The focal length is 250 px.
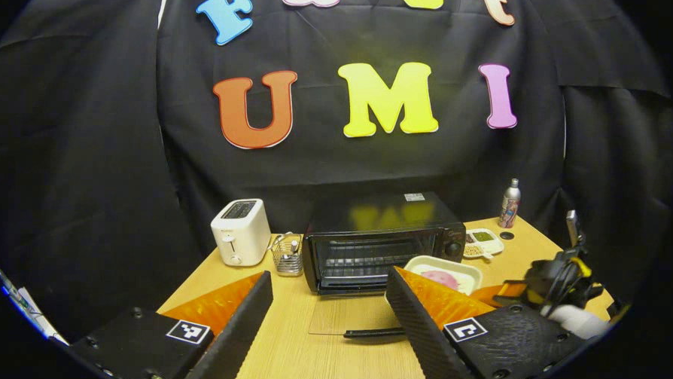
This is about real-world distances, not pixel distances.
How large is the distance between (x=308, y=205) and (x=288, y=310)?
437 mm

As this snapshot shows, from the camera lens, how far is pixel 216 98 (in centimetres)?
72.7

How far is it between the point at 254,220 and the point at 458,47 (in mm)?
968

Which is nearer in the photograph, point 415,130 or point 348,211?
point 348,211

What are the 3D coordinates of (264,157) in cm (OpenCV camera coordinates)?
(-24.2, -11.9, 77.7)

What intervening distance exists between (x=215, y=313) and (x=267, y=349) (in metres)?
0.38

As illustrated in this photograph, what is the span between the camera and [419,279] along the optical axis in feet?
0.42

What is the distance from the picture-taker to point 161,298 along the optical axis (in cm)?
63.0

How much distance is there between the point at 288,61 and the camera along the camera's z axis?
2.293 ft

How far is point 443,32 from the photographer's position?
2.131 feet

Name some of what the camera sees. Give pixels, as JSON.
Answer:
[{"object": "light wooden table", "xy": [318, 371]}]

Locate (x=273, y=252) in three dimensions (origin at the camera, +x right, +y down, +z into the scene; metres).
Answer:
(-0.154, 0.178, 0.564)

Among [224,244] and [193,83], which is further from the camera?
[193,83]

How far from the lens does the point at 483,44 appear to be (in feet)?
2.12

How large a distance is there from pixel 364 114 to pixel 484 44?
619 mm

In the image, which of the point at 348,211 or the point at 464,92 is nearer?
the point at 348,211

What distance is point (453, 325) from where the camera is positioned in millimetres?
71

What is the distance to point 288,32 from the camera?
25.97 inches
